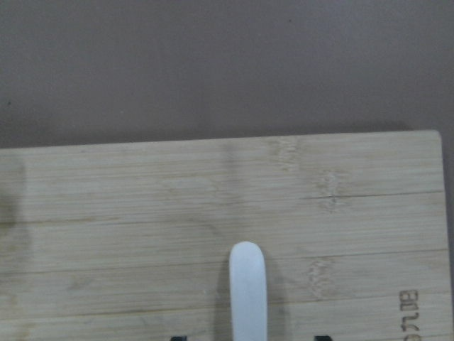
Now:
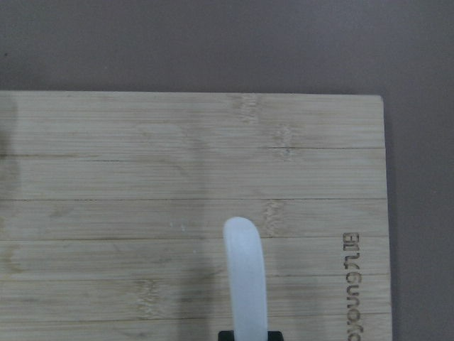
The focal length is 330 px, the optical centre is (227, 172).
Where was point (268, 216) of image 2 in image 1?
[314, 276]
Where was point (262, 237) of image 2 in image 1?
[307, 301]
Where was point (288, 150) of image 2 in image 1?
[334, 200]
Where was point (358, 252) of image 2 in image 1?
[417, 312]
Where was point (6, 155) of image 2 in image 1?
[15, 222]
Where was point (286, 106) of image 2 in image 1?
[329, 149]
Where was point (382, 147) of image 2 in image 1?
[442, 190]
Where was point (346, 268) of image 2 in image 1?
[404, 330]
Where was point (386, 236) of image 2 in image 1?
[448, 292]
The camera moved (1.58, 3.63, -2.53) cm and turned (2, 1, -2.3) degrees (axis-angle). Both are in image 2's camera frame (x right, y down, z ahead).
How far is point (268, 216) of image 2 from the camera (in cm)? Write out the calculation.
Match in image 1: (314, 276)
Lens distortion: small
With the camera's turn undone = (314, 276) rotated by (-2, -1, 2.3) degrees = (304, 292)
Parallax in y = 292 − 216 = 76 px
Pixels from centre = 292 − 172 = 120 px
Depth = (focal length × move down − pixels from centre × move ahead) / parallax = (330 × 3.63 − 120 × (-2.53)) / 76 = (1197.9 − (-303.6)) / 76 = 1501.5 / 76 = 19.8 cm
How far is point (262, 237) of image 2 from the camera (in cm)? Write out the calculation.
Match in image 1: (307, 301)
Lens distortion: small
With the camera's turn undone = (307, 301) rotated by (-2, -1, 2.3) degrees = (297, 317)
Parallax in y = 317 − 237 = 80 px
Pixels from centre = 317 − 172 = 145 px
Depth = (focal length × move down − pixels from centre × move ahead) / parallax = (330 × 3.63 − 145 × (-2.53)) / 80 = (1197.9 − (-366.85)) / 80 = 1564.75 / 80 = 19.6 cm
